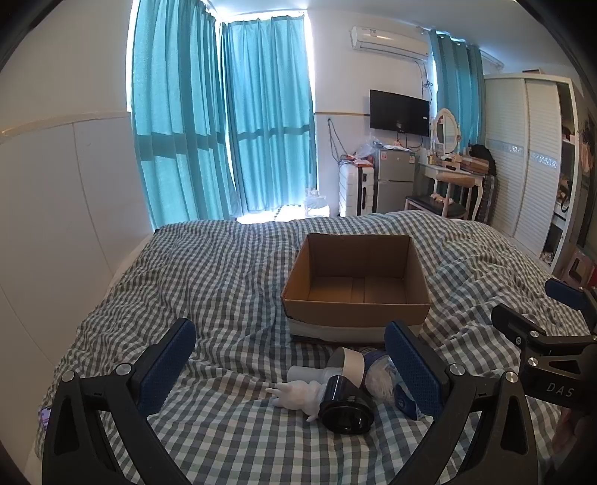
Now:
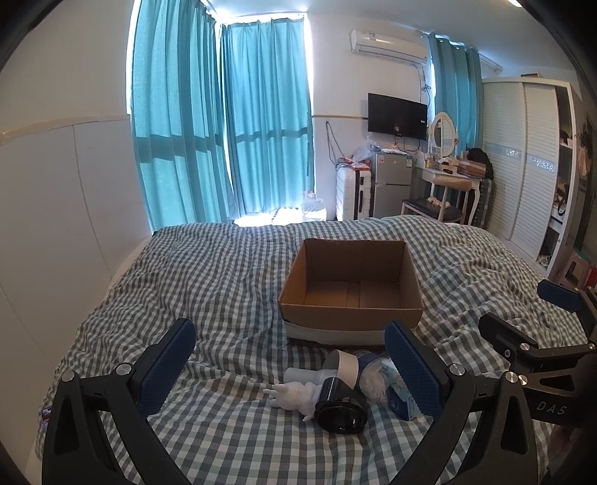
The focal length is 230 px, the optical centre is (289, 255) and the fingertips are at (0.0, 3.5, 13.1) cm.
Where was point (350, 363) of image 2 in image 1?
[356, 360]
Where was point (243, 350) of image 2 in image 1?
[245, 347]
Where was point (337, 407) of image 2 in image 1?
[342, 407]
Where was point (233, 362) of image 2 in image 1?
[235, 360]
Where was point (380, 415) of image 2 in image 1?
[387, 414]
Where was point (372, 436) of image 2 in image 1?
[379, 436]
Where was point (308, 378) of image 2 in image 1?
[312, 376]
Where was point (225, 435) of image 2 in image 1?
[226, 436]
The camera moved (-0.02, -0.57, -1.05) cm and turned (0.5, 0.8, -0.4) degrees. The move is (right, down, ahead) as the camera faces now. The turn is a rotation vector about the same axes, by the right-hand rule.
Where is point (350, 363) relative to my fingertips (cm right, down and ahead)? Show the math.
Match in image 1: (356, 360)
Lens distortion: too large to triangulate
Depth ≈ 28.2 cm
Right of the camera ≈ 8.4 cm
Down from the camera ≈ 14.7 cm
From the fingertips = (right, down, depth) - fingertips = (8.4, 14.7, 28.2) - (0.0, 3.5, 13.1) = (8.4, 11.2, 15.1) cm
Between the fingers? no
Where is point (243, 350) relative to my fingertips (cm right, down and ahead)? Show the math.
Match in image 1: (245, 347)
Lens distortion: small
Without the rotation = (245, 347) rotated by (-0.5, -0.8, 0.4) degrees = (241, 349)
Shift in x = 241 - 243 = -2 px, too small to triangulate
Depth ≈ 35.2 cm
Right of the camera ≈ -7.6 cm
Down from the camera ≈ 15.6 cm
From the fingertips = (right, down, depth) - fingertips = (-7.6, 15.6, 35.2) - (0.0, 3.5, 13.1) = (-7.6, 12.1, 22.1) cm
Between the fingers? no
